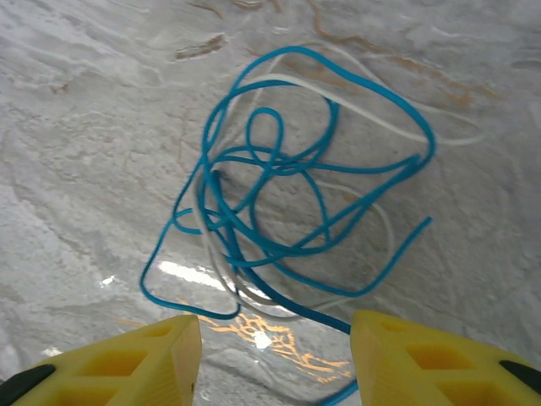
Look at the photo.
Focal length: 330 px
- Estimate how far from the lens the spot at pixel (368, 353) is. Answer in cm.
= 7.9
- Depth estimate for the spot at pixel (116, 88), please. Answer in cm.
= 15.4
- Compute the depth of the spot at pixel (383, 309) in camera coordinates. Answer in cm.
= 12.2
